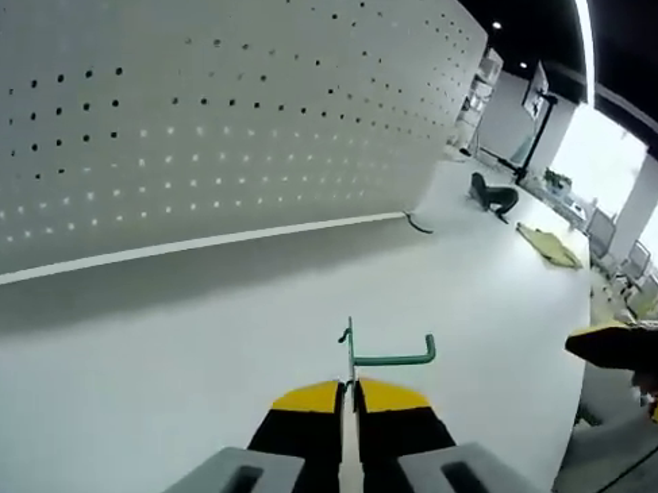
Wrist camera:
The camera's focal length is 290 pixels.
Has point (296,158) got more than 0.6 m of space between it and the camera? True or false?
False
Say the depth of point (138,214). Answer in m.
Roughly 0.223 m from the viewpoint.
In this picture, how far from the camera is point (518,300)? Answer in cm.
38.5 cm, roughly.
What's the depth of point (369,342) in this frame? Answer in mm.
It's roughly 251 mm from the lens.
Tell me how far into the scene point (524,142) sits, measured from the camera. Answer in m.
Estimated at 1.574 m.
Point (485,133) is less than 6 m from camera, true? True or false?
True
